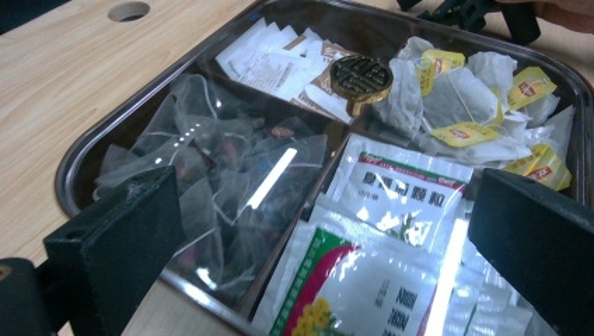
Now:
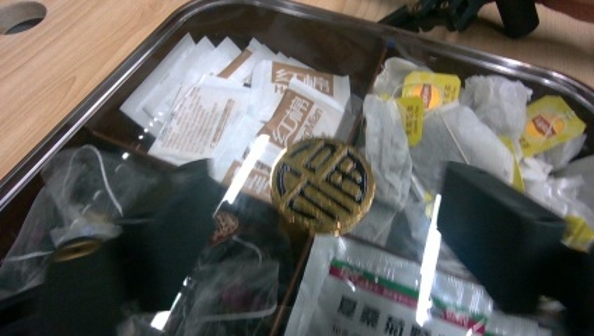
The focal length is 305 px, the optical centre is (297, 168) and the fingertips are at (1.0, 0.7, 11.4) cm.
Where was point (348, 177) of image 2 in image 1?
[376, 74]
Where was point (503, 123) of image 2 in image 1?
[494, 82]
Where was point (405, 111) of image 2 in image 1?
[421, 72]
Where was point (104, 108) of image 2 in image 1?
[207, 55]
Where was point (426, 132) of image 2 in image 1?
[435, 86]
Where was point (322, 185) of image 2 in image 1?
[360, 77]
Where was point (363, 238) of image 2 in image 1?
[384, 140]
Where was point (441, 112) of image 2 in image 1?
[448, 73]
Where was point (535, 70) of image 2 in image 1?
[521, 48]
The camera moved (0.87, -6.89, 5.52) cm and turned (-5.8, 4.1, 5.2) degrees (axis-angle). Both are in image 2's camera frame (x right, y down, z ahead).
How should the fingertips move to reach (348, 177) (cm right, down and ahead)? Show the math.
In image 1: (376, 74)
Lens distortion: small
With the camera's turn undone = (376, 74) rotated by (5.8, -4.1, -5.2) degrees = (345, 35)
Parallax in y = 35 - 177 = -142 px
Pixels from centre = 35 - 168 = -133 px
Depth = (focal length * move down - pixels from centre * move ahead) / parallax = (305 * (-6.89) - (-133) * 5.52) / (-142) = (-2101.45 - (-734.16)) / (-142) = -1367.29 / (-142) = 9.6 cm
Right of the camera = (x - centre x) * depth / focal length = (348 - 297) * 9.6 / 305 = 1.6 cm
Down from the camera = (y - centre y) * depth / focal length = (177 - 168) * 9.6 / 305 = 0.3 cm
Offset = (right, down, depth) - fingertips = (1.6, 0.3, 9.6) - (1.0, 0.7, 11.4) = (0.6, -0.4, -1.8) cm
Between the fingers? yes
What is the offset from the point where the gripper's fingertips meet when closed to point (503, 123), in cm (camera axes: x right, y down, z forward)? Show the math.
In image 1: (494, 82)
Lens distortion: small
With the camera's turn undone = (494, 82) rotated by (5.8, -4.1, -5.2) degrees = (461, 35)
Parallax in y = 35 - 123 = -88 px
Pixels from centre = 35 - 168 = -133 px
Depth = (focal length * move down - pixels from centre * move ahead) / parallax = (305 * (-6.89) - (-133) * 5.52) / (-88) = (-2101.45 - (-734.16)) / (-88) = -1367.29 / (-88) = 15.5 cm
Right of the camera: about 10.6 cm
Down from the camera: about -2.3 cm
Offset = (right, down, depth) - fingertips = (10.6, -2.3, 15.5) - (1.0, 0.7, 11.4) = (9.6, -3.0, 4.1) cm
Between the fingers? no
